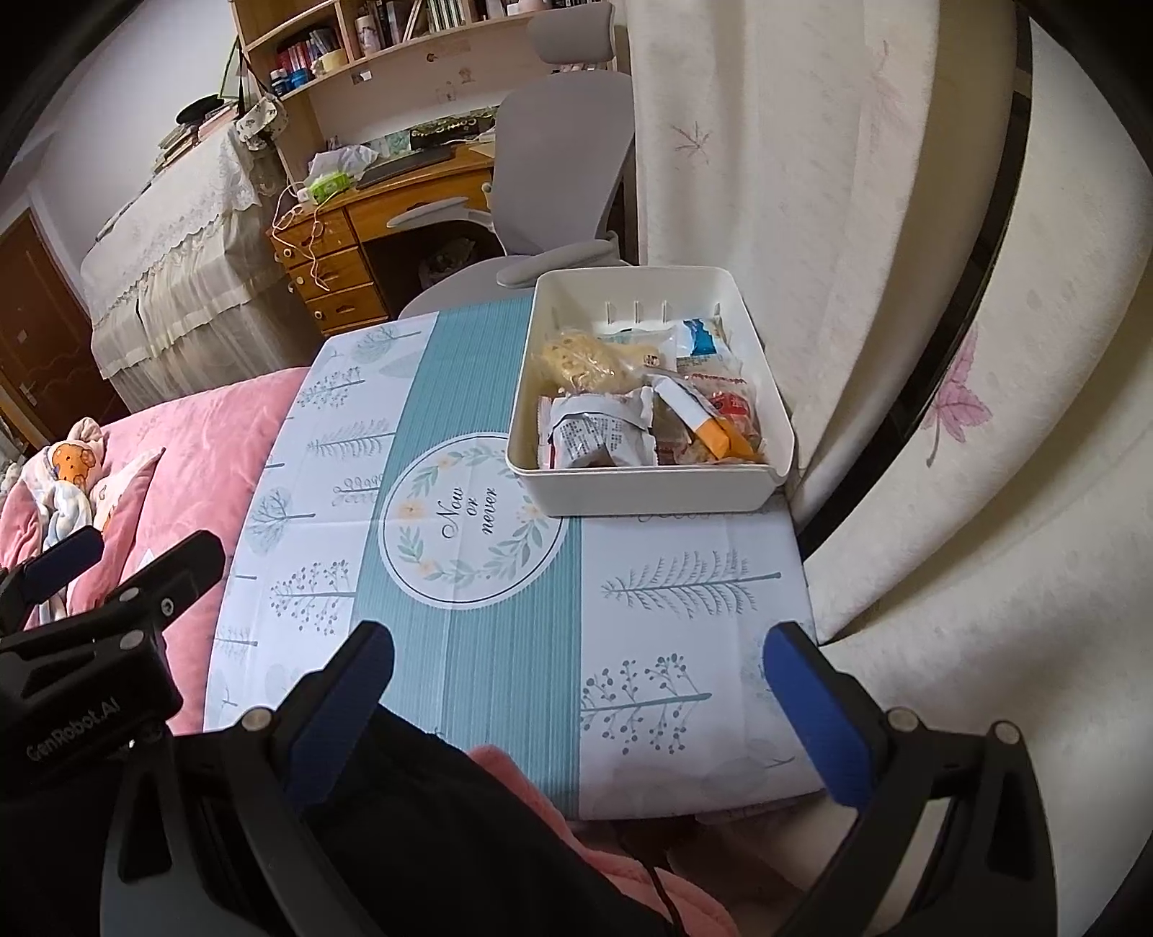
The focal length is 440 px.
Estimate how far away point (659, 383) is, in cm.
40.7
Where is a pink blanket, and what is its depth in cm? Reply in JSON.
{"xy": [217, 437], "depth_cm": 76.8}
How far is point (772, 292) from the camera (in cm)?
35.6
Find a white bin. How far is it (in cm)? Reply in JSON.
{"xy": [602, 300], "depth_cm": 55.1}
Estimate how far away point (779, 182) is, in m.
0.27
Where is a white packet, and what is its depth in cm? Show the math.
Location: (590, 427)
Endpoints: (549, 432), (651, 425)
Span in pixels = √((651 − 549)² + (432 − 425)²) = 102 px
True span ≈ 8.8 cm
Distance = focal length × true span ÷ span in pixels = 440 × 8.8 ÷ 102 = 38.0 cm
